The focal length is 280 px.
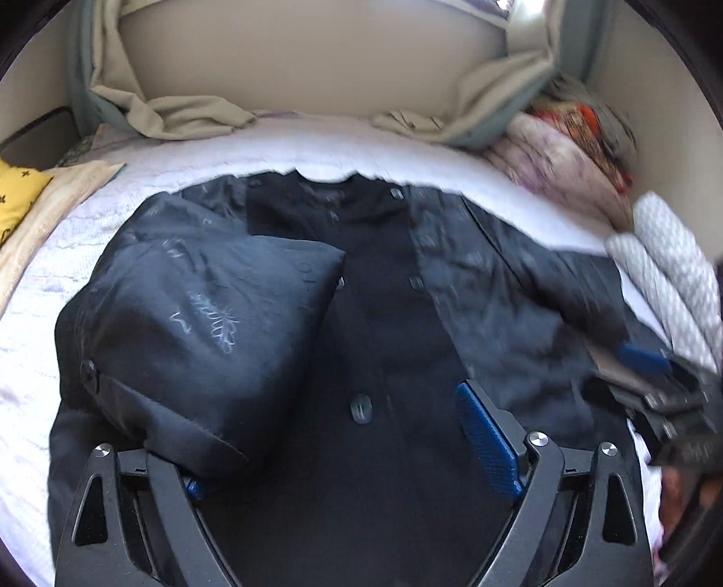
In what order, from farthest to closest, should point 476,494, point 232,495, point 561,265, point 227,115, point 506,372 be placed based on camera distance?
point 227,115 → point 561,265 → point 506,372 → point 476,494 → point 232,495

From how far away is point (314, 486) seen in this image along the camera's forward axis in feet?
0.40

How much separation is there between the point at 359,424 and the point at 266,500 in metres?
0.07

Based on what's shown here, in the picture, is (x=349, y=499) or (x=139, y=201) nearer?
(x=349, y=499)

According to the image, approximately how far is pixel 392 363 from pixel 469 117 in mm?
775

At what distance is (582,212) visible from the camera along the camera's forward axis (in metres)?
0.63

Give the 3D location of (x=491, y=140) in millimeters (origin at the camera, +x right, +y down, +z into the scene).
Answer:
(381, -451, 662)

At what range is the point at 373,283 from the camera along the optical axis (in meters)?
0.26

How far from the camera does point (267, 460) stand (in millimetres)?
128

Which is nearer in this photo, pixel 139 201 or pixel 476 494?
pixel 476 494

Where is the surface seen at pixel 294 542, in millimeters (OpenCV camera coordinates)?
(-33, 126, 96)

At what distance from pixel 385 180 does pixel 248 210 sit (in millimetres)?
206

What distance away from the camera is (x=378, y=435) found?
6.04 inches

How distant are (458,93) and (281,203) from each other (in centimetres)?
79.7

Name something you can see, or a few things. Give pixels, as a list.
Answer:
- folded sleeve (202, 324)

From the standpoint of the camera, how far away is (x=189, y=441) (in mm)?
66

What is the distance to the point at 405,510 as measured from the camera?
0.388ft

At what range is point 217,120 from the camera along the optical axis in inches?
21.74
